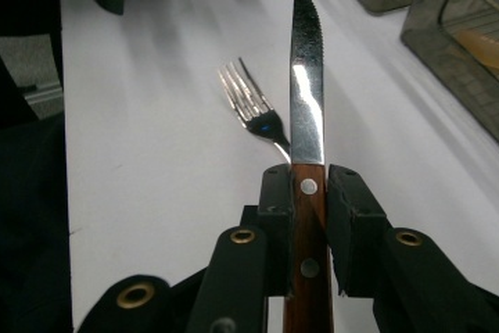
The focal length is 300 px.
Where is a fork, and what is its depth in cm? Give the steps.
Pixel: (259, 118)
Opposite edges: (241, 124), (270, 104)
Size in the image = √((270 - 241)² + (124 - 104)²) = 35 px
Physical size ≈ 2.6 cm
Depth = focal length × physical size / size in the image = 300 × 2.6 / 35 = 22.3 cm
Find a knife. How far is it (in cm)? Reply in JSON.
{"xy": [308, 304], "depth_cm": 7.9}
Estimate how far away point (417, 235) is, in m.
0.068
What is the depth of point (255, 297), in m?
0.050
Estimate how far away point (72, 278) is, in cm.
15.9
